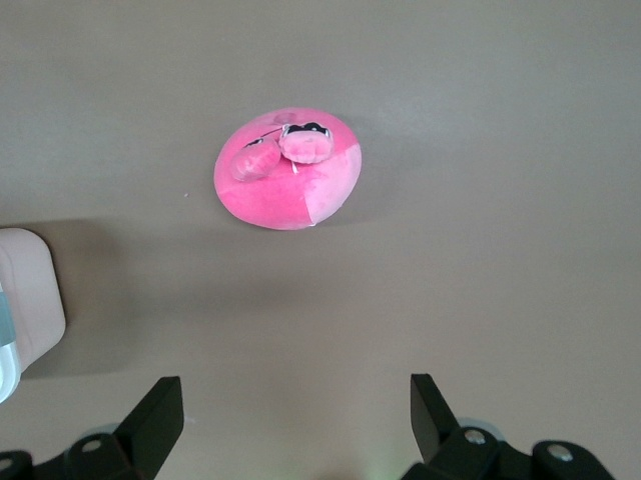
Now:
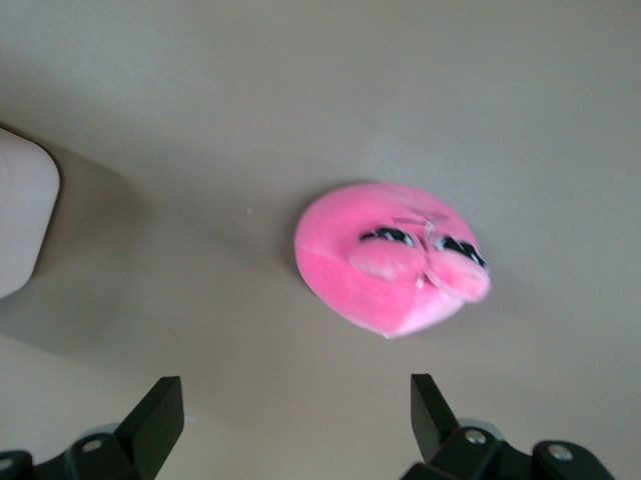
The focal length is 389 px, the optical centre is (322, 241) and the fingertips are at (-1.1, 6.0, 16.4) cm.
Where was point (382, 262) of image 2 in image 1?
[243, 163]
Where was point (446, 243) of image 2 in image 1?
[289, 129]
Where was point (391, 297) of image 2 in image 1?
[284, 190]
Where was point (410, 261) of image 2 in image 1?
[261, 152]
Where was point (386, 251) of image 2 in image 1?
[242, 155]
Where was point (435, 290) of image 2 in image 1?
[308, 167]
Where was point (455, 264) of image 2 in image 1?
[295, 139]
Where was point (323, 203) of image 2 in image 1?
[217, 155]
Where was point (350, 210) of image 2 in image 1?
[229, 147]
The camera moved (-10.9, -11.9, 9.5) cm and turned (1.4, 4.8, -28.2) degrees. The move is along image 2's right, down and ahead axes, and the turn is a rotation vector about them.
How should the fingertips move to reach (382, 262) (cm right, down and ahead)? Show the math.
In image 1: (243, 163)
Lens distortion: small
With the camera's turn undone = (243, 163) rotated by (-1.4, -4.8, 28.2) degrees = (255, 135)
Disparity in x = 255 - 382 = -127 px
Pixels from centre = 255 - 322 = -67 px
Depth = (focal length · move right - pixels from centre · move ahead) / disparity = (389 · (-10.9) - (-67) · 9.5) / (-127) = (-4240.1 - (-636.5)) / (-127) = -3603.6 / (-127) = 28.4 cm
Right of the camera = (x - centre x) · depth / focal length = (382 - 322) · 28.4 / 389 = 4.4 cm
Down from the camera = (y - centre y) · depth / focal length = (262 - 241) · 28.4 / 389 = 1.5 cm
From the fingertips = (right, down, depth) - fingertips = (4.4, 1.5, 28.4) - (-1.1, 6.0, 16.4) = (5.5, -4.5, 12.0) cm
If I closed now, would that point be between the fingertips? no
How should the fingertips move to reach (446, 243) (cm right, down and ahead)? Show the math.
In image 1: (289, 129)
Lens distortion: small
With the camera's turn undone = (289, 129) rotated by (-1.4, -4.8, 28.2) degrees = (312, 128)
Disparity in x = 312 - 446 = -134 px
Pixels from centre = 312 - 322 = -10 px
Depth = (focal length · move right - pixels from centre · move ahead) / disparity = (389 · (-10.9) - (-10) · 9.5) / (-134) = (-4240.1 - (-95)) / (-134) = -4145.1 / (-134) = 30.9 cm
Right of the camera = (x - centre x) · depth / focal length = (446 - 322) · 30.9 / 389 = 9.8 cm
Down from the camera = (y - centre y) · depth / focal length = (243 - 241) · 30.9 / 389 = 0.2 cm
From the fingertips = (right, down, depth) - fingertips = (9.8, 0.2, 30.9) - (-1.1, 6.0, 16.4) = (10.9, -5.8, 14.5) cm
If I closed now, would that point be between the fingertips? no
